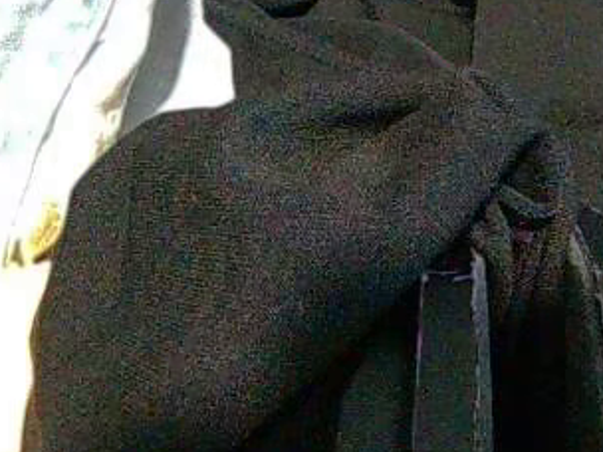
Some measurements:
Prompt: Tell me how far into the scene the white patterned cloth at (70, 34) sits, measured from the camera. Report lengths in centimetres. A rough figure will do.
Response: 23

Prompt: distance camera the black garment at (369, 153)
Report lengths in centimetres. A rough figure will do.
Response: 9

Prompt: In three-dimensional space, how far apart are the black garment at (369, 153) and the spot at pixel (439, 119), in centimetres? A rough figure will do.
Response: 1

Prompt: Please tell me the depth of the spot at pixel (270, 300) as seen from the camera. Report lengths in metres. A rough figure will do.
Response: 0.09

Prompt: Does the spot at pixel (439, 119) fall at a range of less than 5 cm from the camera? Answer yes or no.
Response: no

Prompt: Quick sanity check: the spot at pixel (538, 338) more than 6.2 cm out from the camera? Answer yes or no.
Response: yes

